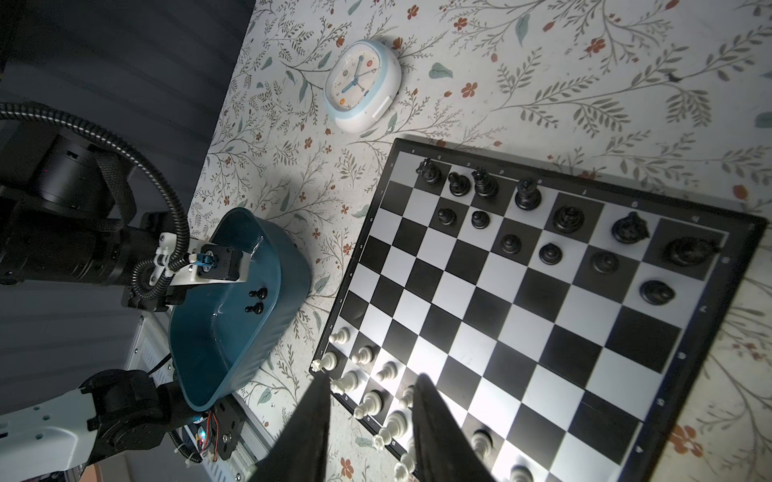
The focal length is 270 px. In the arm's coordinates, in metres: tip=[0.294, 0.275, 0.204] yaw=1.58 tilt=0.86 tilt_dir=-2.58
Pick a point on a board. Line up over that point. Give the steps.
Board: pixel (564, 365)
Spot straight below the gripper: (471, 336)
Gap right in the image ≈ 0.067 m
Gap up in the image ≈ -0.017 m
Image right, in the arm's axes = (cos(yaw), sin(yaw)) = (cos(1.58), sin(1.58)) = (-0.009, 1.000)
Image up, in the arm's axes = (-sin(yaw), cos(yaw)) = (-1.000, -0.009)
Move = gap right × image right + gap up × image up = 0.067 × (-0.009, 1.000) + (-0.017) × (-1.000, -0.009) = (0.016, 0.067) m
Goal = tip + move = (0.294, 0.275) + (0.016, 0.067) = (0.310, 0.342) m
Length of the move = √(0.016² + 0.067²) = 0.069 m
Lined up already (within 0.02 m)? 0.069 ≥ 0.02, so no
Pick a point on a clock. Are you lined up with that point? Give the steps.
Clock: pixel (366, 74)
Spot straight below the gripper: (471, 336)
Gap right in the image ≈ -0.097 m
Gap up in the image ≈ 0.286 m
Image right, in the arm's axes = (cos(yaw), sin(yaw)) = (cos(1.58), sin(1.58)) = (-0.009, 1.000)
Image up, in the arm's axes = (-sin(yaw), cos(yaw)) = (-1.000, -0.009)
Move = gap right × image right + gap up × image up = -0.097 × (-0.009, 1.000) + 0.286 × (-1.000, -0.009) = (-0.285, -0.100) m
Goal = tip + move = (0.294, 0.275) + (-0.285, -0.100) = (0.009, 0.175) m
Length of the move = √((-0.285)² + (-0.100)²) = 0.302 m
Lined up (within 0.02 m)? 0.302 ≥ 0.02, so no
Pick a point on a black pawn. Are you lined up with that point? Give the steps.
Black pawn: pixel (459, 181)
Spot straight below the gripper: (471, 336)
Gap right in the image ≈ 0.005 m (measured in the arm's xy plane; from this camera angle, the point appears left of the landing spot)
Gap up in the image ≈ 0.129 m
Image right, in the arm's axes = (cos(yaw), sin(yaw)) = (cos(1.58), sin(1.58)) = (-0.009, 1.000)
Image up, in the arm's axes = (-sin(yaw), cos(yaw)) = (-1.000, -0.009)
Move = gap right × image right + gap up × image up = 0.005 × (-0.009, 1.000) + 0.129 × (-1.000, -0.009) = (-0.129, 0.004) m
Goal = tip + move = (0.294, 0.275) + (-0.129, 0.004) = (0.165, 0.279) m
Length of the move = √((-0.129)² + 0.004²) = 0.129 m
Lined up (within 0.02 m)? 0.129 ≥ 0.02, so no
